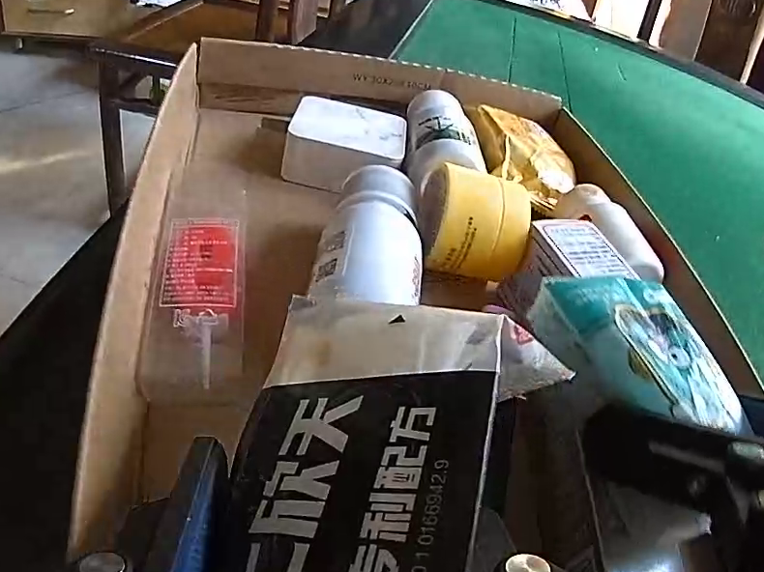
Q1. 0.1 m: is the white charger block wider than that?
A1. no

Q2. Of the two, the shallow cardboard box and the white charger block, which is closest to the camera?
A2. the white charger block

Q3. How much distance lies between the white charger block located at (x=330, y=137) and the shallow cardboard box located at (x=228, y=106), point to point? Measure in m.
A3. 0.078 m

